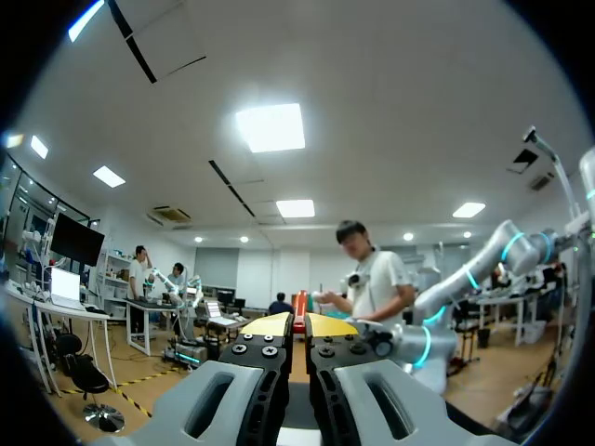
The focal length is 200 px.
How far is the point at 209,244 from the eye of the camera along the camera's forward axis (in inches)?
209.03

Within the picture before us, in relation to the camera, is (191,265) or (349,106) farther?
(191,265)

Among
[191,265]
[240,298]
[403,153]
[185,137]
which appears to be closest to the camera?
[185,137]

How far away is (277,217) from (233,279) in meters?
2.592

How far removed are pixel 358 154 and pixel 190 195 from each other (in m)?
2.673

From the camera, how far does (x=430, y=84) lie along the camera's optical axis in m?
1.037

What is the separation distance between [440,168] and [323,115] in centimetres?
182.1

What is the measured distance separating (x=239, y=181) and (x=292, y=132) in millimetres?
1210

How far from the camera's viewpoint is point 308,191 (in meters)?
2.936

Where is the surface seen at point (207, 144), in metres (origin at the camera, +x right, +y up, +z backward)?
(-1.044, 0.945, -1.861)

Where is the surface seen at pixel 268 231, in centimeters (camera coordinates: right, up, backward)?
(-75.0, -5.0, -434.1)

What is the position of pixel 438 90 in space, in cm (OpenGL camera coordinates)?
(118.8, 121.4, -107.4)

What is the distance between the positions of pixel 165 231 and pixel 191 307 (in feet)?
9.566

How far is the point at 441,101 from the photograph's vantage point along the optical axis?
1.180m

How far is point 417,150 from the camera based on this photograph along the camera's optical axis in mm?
1915

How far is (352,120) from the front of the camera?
5.327 ft

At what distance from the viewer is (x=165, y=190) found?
269.5cm

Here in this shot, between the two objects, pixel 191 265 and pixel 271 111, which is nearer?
pixel 271 111

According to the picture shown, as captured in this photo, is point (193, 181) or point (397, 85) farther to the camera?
point (193, 181)

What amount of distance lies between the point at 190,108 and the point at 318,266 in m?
4.655

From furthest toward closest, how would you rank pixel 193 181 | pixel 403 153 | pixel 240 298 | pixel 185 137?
1. pixel 240 298
2. pixel 193 181
3. pixel 403 153
4. pixel 185 137

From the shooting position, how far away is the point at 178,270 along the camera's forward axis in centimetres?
309.1

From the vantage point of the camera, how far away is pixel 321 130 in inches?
69.91
